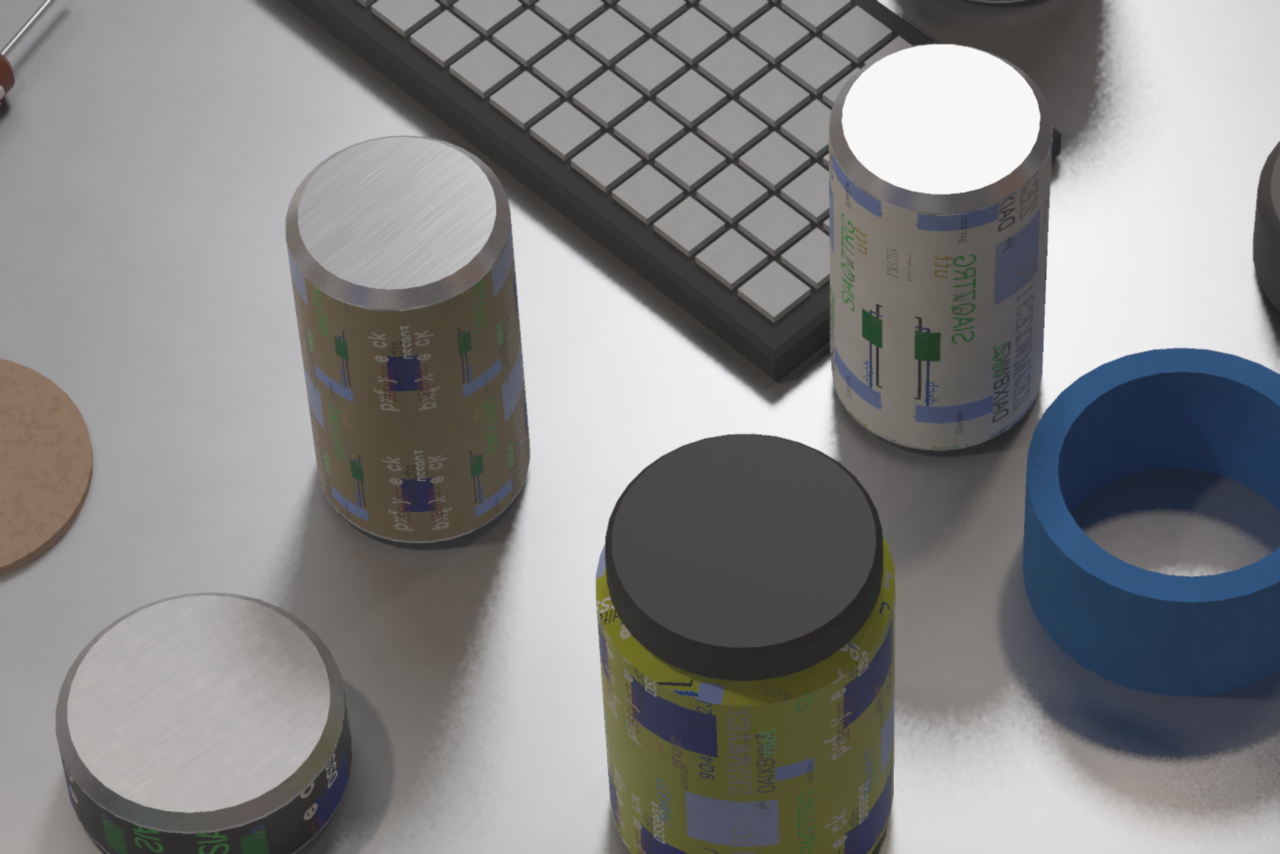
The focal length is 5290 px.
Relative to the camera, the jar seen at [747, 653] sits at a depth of 4.7 feet.
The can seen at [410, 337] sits 5.0 feet from the camera.
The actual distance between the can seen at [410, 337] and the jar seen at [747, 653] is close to 0.5 feet.
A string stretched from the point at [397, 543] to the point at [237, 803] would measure 0.4 feet.
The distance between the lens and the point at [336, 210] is 5.1 feet.
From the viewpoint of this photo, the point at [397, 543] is 5.3 feet away.
